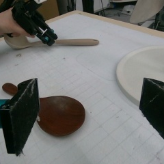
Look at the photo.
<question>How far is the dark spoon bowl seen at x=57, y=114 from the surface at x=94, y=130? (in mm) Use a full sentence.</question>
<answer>The 3D distance between the dark spoon bowl seen at x=57, y=114 and the surface at x=94, y=130 comes to 66 mm.</answer>
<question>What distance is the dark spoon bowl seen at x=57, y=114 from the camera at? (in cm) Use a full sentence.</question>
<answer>From the lens, the dark spoon bowl seen at x=57, y=114 is about 25.1 cm away.</answer>
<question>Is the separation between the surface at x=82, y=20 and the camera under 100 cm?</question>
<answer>yep</answer>
